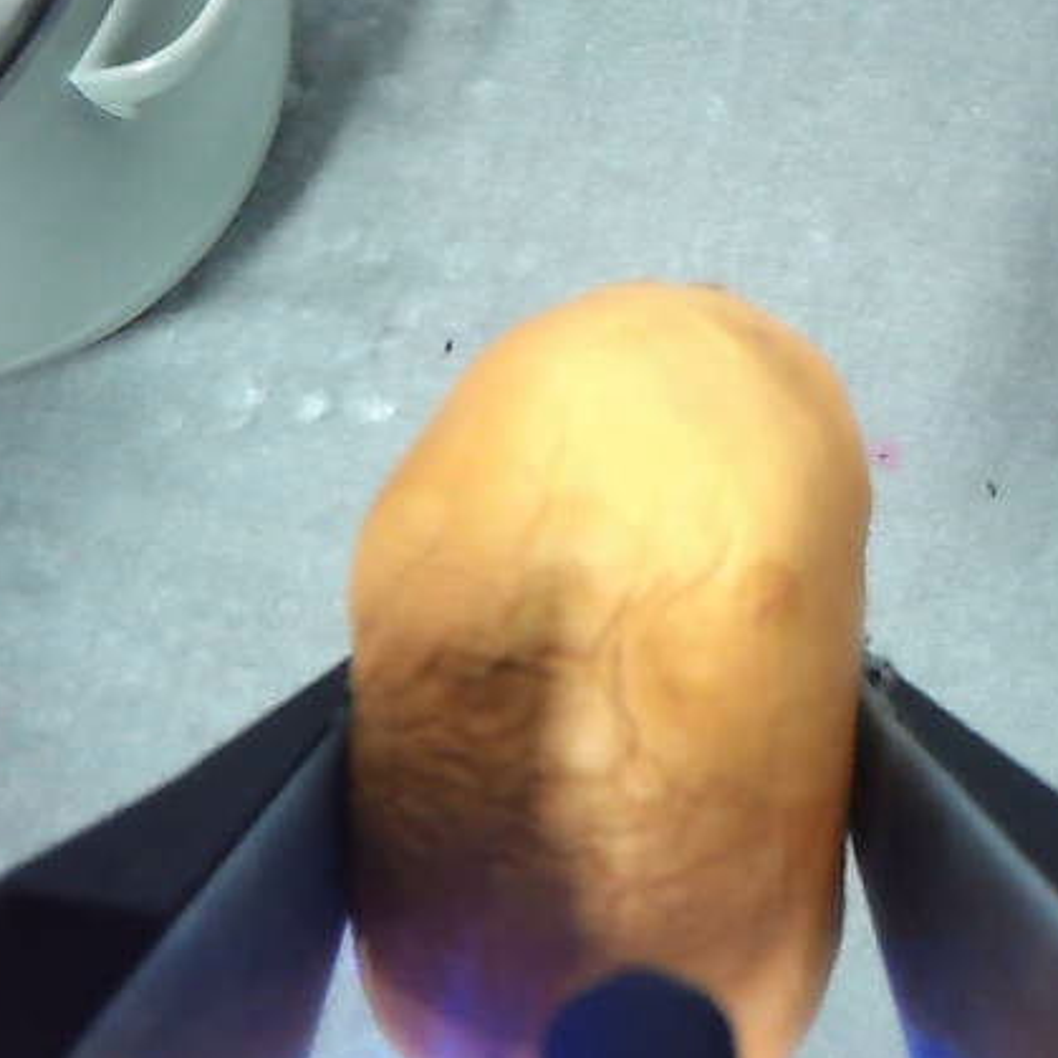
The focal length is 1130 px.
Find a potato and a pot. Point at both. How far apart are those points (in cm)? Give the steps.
Potato: pixel (609, 579), depth ≈ 9.3 cm
Pot: pixel (46, 41), depth ≈ 30.4 cm
Gap across the image ≈ 19.5 cm
Depth gap = 30.4 - 9.3 = 21.1 cm
Total distance = sqrt(gap across the image^2 + depth gap^2) = sqrt(19.5^2 + 21.1^2) = 28.7 cm
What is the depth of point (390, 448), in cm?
41.3
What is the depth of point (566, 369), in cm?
10.1
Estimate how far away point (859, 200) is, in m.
0.404
